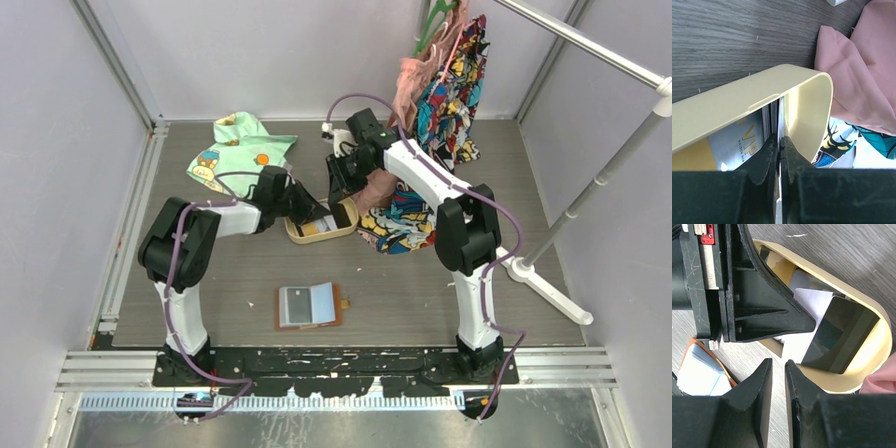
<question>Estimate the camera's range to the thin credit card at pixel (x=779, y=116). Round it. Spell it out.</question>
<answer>six inches</answer>
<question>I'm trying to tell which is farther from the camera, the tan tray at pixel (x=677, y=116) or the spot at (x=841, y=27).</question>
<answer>the spot at (x=841, y=27)</answer>
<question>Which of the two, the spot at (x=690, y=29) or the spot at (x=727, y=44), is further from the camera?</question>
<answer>the spot at (x=727, y=44)</answer>
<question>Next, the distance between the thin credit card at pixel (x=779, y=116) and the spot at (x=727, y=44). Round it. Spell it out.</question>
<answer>two inches</answer>
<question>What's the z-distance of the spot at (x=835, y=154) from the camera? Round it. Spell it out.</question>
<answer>eleven inches</answer>
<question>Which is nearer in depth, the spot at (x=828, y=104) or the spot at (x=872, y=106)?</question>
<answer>the spot at (x=872, y=106)</answer>
